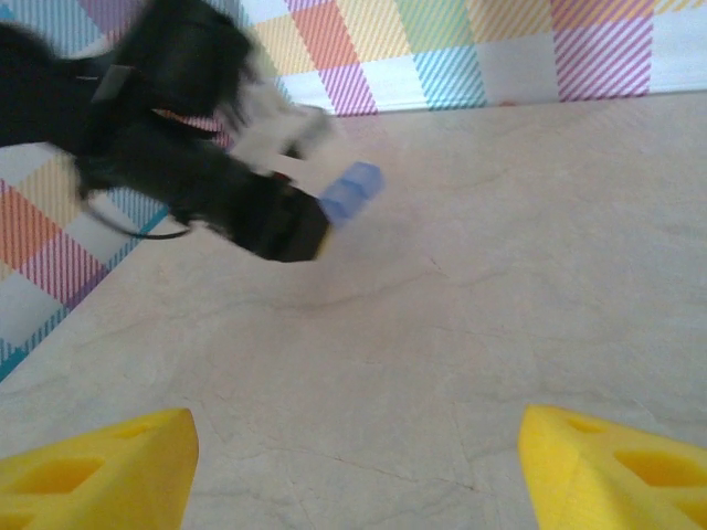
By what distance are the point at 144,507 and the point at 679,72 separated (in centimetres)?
54.3

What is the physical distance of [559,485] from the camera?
77 mm

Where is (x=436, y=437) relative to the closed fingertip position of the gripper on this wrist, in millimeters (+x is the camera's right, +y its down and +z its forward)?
(60, 83, 206)

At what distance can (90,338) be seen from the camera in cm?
57.2

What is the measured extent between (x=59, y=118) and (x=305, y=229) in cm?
17.3

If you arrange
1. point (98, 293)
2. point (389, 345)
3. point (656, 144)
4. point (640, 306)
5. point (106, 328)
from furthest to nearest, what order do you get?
1. point (98, 293)
2. point (106, 328)
3. point (656, 144)
4. point (389, 345)
5. point (640, 306)

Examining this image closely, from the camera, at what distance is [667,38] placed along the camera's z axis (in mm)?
400

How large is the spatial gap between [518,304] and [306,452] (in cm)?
20.2

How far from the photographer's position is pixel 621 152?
15.85 inches

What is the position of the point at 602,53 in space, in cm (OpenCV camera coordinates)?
(26.0, -21.8, 43.9)

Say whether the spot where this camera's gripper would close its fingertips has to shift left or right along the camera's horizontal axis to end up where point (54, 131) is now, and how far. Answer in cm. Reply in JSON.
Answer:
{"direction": "left", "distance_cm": 15.6}

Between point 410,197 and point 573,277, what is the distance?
0.676 ft

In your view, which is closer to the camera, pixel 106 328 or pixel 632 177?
pixel 632 177

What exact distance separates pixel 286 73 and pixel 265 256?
49.2 centimetres

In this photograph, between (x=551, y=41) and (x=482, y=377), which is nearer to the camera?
(x=482, y=377)

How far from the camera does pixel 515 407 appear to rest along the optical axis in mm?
290

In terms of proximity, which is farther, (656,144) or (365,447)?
(656,144)

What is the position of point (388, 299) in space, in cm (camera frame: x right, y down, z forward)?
(3.7, 3.1, 40.3)

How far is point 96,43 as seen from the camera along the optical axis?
67.6 centimetres

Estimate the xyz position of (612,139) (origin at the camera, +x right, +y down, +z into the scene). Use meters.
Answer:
(0.257, -0.124, 0.419)

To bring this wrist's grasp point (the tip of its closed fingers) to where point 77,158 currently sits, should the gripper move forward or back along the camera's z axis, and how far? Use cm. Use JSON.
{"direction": "forward", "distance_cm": 15.0}

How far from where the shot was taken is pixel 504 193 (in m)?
0.432

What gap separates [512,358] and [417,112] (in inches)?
16.28

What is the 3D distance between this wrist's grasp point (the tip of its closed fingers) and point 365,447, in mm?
243

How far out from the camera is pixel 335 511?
0.294 metres

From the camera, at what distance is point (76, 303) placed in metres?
0.720

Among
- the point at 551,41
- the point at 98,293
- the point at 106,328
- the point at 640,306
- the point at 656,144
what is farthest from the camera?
the point at 98,293
